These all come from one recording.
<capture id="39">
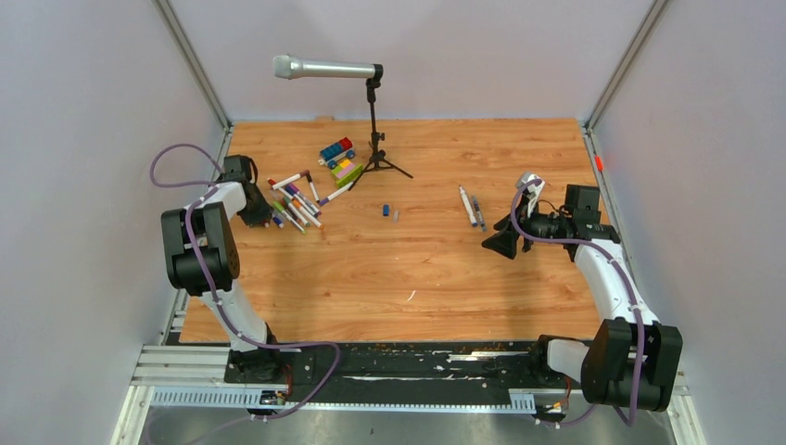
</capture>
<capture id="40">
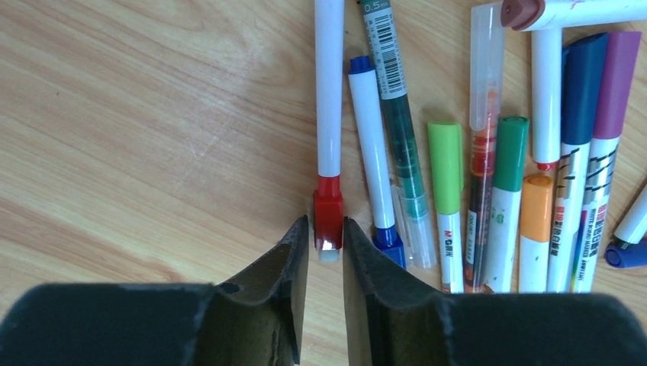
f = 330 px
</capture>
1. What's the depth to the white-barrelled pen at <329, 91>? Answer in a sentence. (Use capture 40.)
Along the camera's viewing axis, the white-barrelled pen at <329, 91> is 117 millimeters out.
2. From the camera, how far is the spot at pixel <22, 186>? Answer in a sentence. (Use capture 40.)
Seen from the camera, the spot at pixel <22, 186> lies at a depth of 133 millimeters.
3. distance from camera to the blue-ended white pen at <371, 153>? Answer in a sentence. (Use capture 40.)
The picture puts the blue-ended white pen at <371, 153> at a depth of 131 millimeters.
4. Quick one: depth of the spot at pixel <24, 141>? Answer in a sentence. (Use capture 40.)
The camera sees the spot at pixel <24, 141> at a depth of 126 millimeters.
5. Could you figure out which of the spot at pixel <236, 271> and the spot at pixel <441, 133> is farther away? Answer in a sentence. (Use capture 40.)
Of the spot at pixel <236, 271> and the spot at pixel <441, 133>, the camera is farther from the spot at pixel <236, 271>.
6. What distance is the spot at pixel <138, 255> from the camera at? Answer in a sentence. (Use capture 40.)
Measured from the camera, the spot at pixel <138, 255> is 152 millimeters away.
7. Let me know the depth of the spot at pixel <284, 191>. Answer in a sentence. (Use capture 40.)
The depth of the spot at pixel <284, 191> is 144 millimeters.
